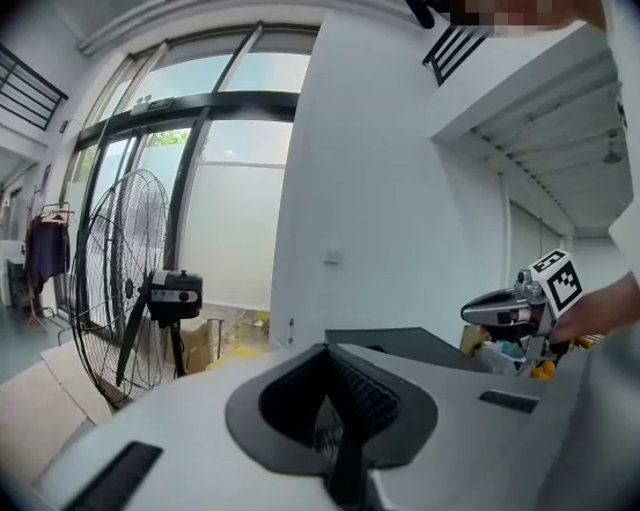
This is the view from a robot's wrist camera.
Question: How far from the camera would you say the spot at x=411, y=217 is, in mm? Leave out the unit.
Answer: 1157

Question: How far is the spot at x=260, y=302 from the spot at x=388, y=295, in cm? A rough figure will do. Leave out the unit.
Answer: 97

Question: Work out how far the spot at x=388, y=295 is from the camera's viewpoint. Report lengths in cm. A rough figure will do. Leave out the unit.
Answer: 114

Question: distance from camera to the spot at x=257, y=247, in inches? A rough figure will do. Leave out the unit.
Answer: 53

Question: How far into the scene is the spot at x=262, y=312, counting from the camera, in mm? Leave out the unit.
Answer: 1313

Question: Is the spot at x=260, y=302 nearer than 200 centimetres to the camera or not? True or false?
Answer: true

